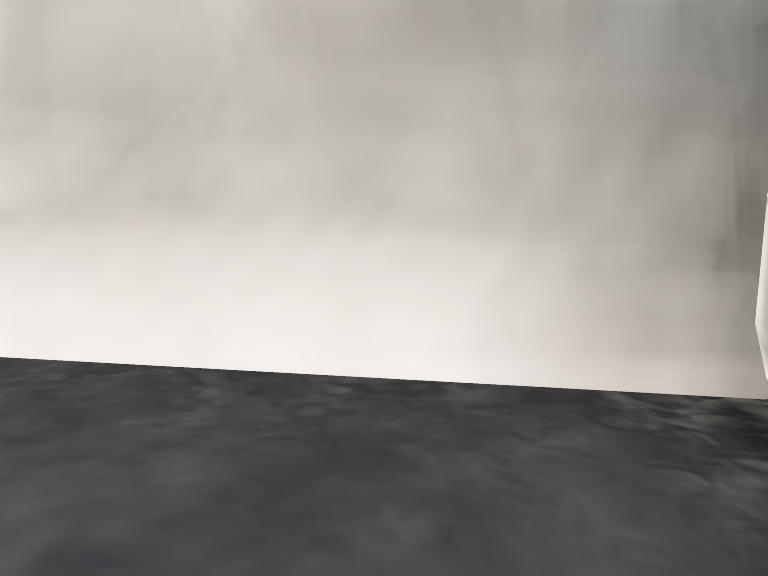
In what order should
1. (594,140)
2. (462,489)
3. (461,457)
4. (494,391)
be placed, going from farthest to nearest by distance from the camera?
(594,140)
(494,391)
(461,457)
(462,489)

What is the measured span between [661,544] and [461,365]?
29.6cm

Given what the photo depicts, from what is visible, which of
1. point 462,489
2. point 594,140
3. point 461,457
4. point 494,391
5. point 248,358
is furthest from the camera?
point 248,358

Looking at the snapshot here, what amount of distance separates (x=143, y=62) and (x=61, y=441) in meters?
0.341

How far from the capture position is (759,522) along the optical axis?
0.223 metres

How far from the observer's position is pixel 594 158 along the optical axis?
474 mm

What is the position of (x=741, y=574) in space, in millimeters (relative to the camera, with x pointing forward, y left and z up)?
(187, -112, -90)

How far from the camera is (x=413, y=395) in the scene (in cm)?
37.8

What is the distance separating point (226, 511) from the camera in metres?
0.217

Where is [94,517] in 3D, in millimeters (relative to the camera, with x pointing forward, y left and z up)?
(209, 101, -80)

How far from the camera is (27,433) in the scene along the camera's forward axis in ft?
0.944

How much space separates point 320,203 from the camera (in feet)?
1.624

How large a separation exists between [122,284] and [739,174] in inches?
20.12

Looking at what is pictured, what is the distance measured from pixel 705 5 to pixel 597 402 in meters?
0.318

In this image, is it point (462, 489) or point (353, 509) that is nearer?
point (353, 509)

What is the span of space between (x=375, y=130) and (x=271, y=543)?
36.0 centimetres

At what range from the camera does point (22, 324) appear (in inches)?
20.75

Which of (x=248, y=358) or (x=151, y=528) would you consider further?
(x=248, y=358)

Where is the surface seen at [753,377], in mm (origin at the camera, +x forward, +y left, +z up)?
(479, -295, -72)

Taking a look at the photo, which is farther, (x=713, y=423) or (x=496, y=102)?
(x=496, y=102)

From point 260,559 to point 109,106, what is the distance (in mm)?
439

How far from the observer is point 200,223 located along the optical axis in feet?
1.657

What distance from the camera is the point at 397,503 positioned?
228 millimetres
